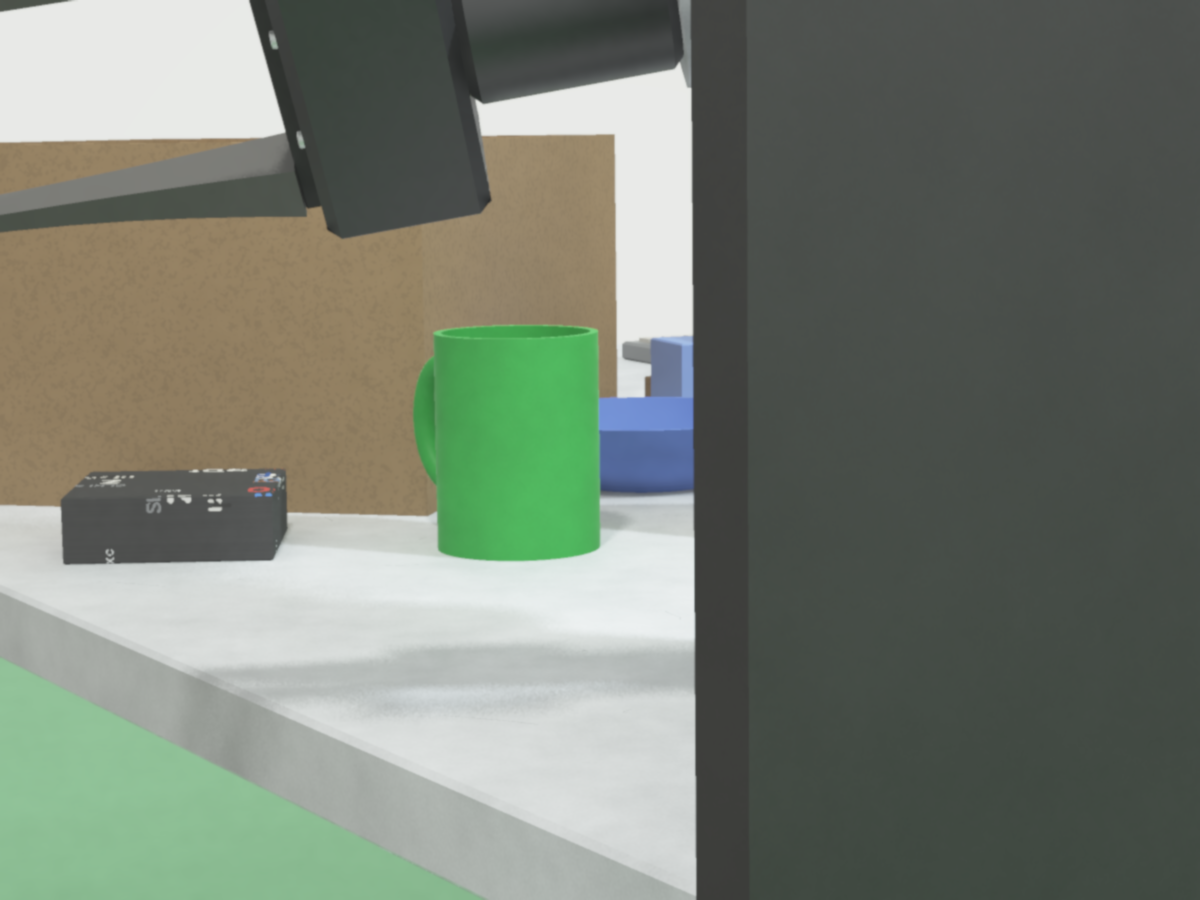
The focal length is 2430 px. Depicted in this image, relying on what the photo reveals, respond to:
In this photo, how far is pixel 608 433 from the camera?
113.4cm

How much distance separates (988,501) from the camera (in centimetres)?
56.0

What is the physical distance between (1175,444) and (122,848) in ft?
7.601

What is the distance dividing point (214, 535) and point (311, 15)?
15.39 inches

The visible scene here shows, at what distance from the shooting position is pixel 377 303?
1.101 metres

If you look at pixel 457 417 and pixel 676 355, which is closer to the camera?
pixel 457 417

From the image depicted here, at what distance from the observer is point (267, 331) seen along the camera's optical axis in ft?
3.658

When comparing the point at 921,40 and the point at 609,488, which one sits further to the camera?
the point at 609,488

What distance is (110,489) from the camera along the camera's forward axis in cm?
101.4

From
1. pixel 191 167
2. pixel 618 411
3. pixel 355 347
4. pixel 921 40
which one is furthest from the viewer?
pixel 618 411

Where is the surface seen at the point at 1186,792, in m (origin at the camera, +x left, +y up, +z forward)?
(-0.147, -0.086, 0.608)

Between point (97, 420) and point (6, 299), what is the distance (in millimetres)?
71

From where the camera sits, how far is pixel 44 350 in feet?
3.743

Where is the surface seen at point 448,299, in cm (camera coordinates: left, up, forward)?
(7.1, 7.0, 113.5)

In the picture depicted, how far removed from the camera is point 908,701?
0.553m

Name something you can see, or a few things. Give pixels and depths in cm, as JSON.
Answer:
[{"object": "mug", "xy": [512, 441], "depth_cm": 98.6}]

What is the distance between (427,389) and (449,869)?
421mm

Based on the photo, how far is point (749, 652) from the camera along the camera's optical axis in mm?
526
